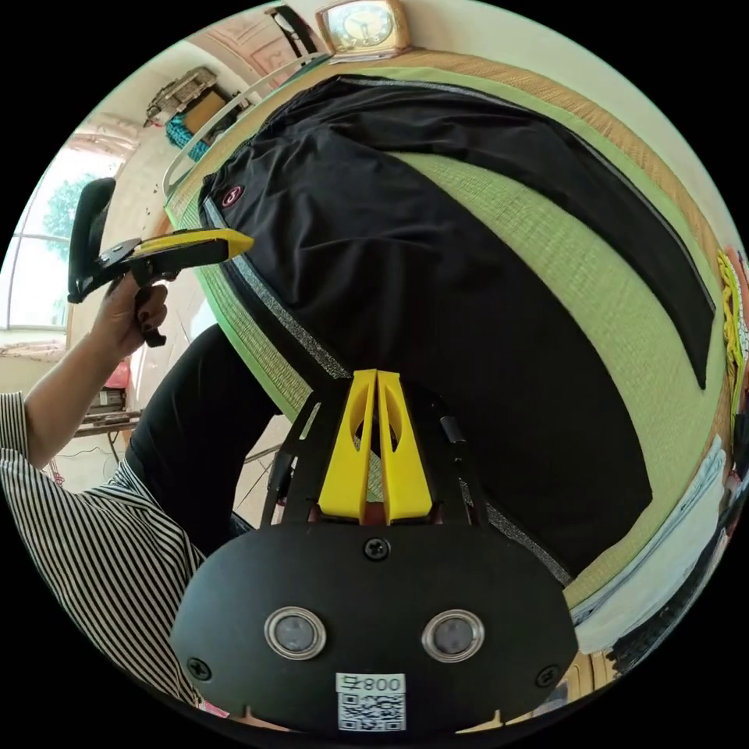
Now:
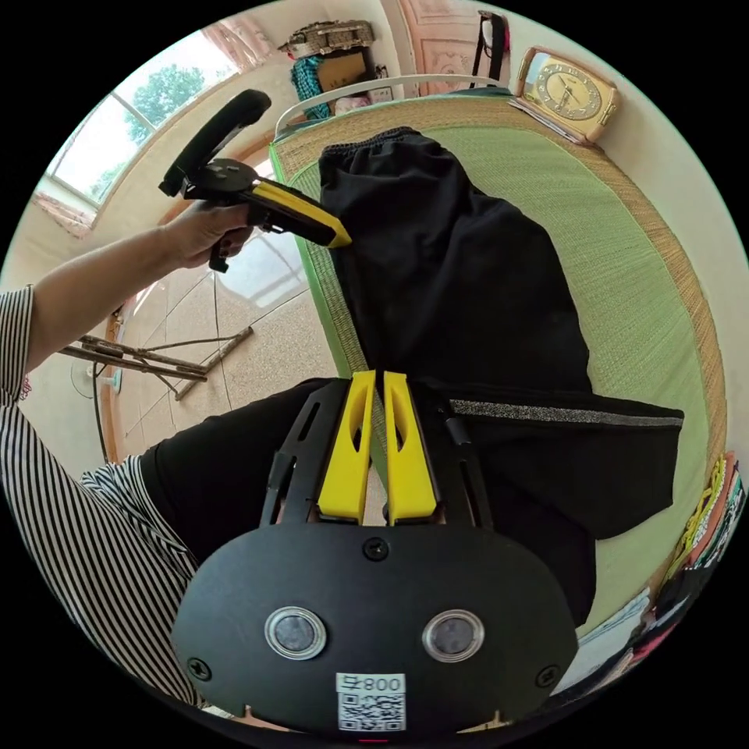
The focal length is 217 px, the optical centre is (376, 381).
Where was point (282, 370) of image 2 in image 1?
hidden
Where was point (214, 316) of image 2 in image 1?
hidden
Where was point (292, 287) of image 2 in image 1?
hidden
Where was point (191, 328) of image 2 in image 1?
hidden
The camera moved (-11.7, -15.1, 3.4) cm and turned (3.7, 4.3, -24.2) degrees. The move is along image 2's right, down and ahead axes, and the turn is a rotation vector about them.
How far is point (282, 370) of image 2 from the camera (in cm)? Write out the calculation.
Same point in image 1: hidden, so can't triangulate
Depth: about 70.0 cm
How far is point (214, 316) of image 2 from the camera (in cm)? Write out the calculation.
Same point in image 1: hidden, so can't triangulate
Depth: about 80.8 cm
